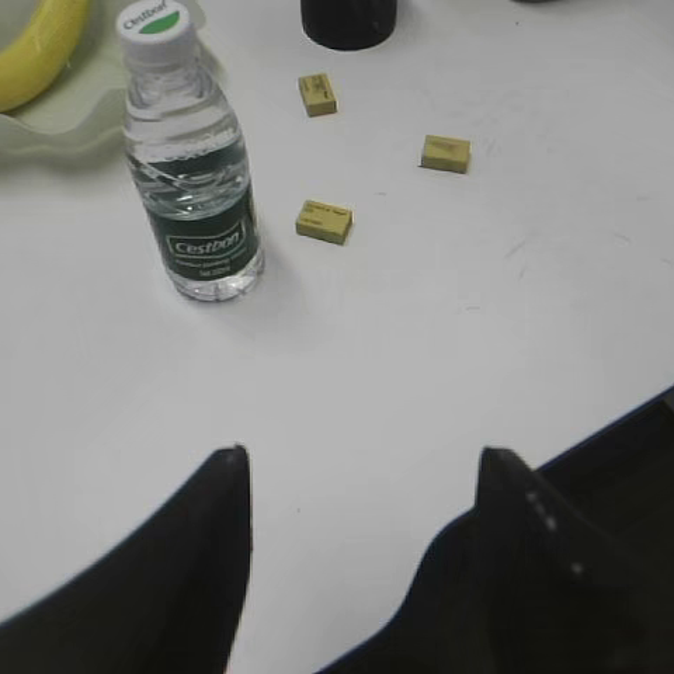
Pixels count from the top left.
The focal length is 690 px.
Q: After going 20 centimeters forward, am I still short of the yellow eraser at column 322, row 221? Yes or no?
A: Yes
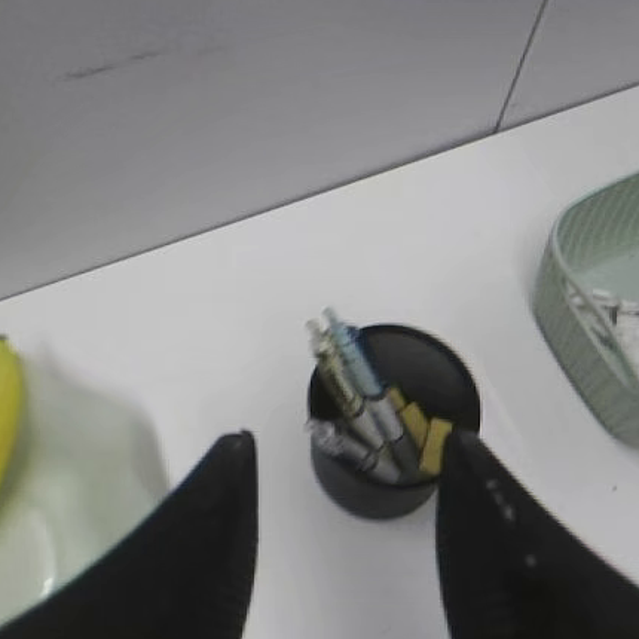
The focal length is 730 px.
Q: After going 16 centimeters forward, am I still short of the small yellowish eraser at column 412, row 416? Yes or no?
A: Yes
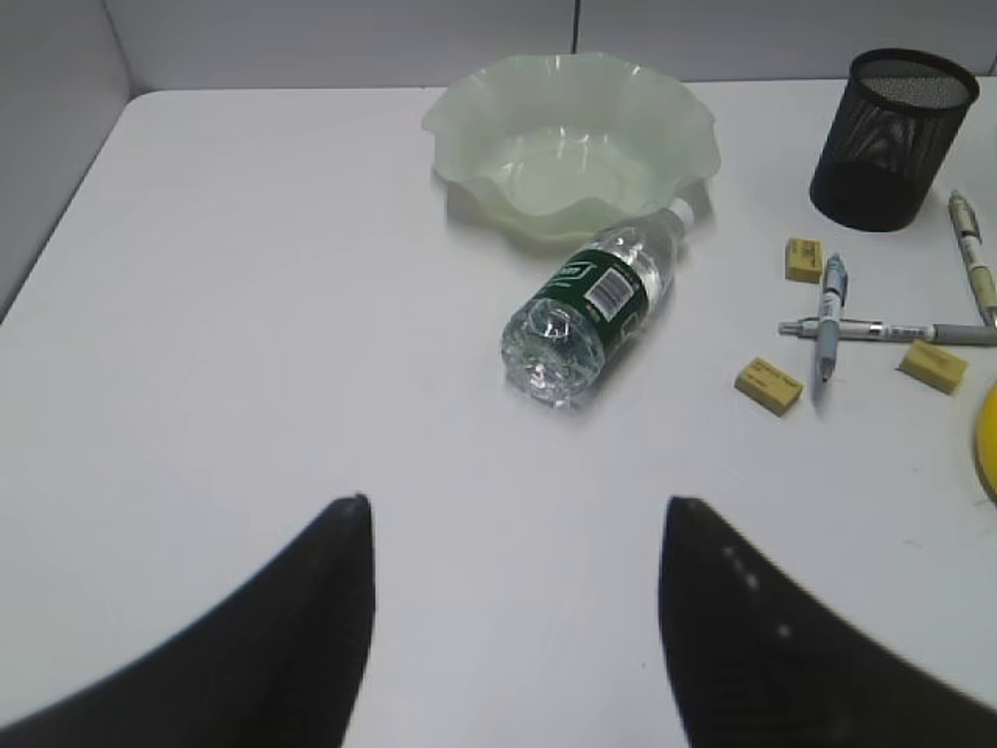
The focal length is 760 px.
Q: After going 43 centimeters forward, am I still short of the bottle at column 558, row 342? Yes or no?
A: No
